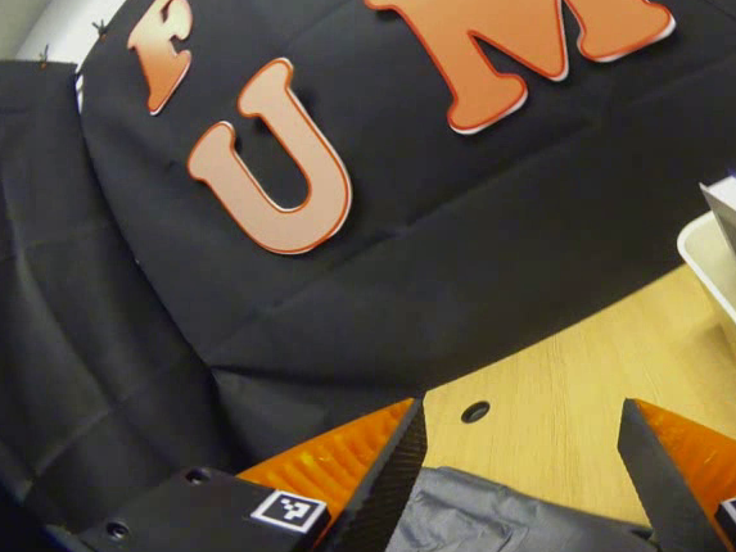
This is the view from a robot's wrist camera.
Looking at this photo, what's the depth of the point at (466,514)? Round it.
Answer: 15 inches
How big is the depth gap between the point at (314,308) and the point at (660,36)? Round it.
Answer: 17 inches
Does the camera see the point at (243,143) at a greater distance than the point at (508,50)?
Answer: yep
Would you say the point at (495,334) lies more than 50 inches from where the camera is?
Answer: nope
Where along the depth axis is the point at (423,5), counting from the camera? Round it.
Answer: 18 inches
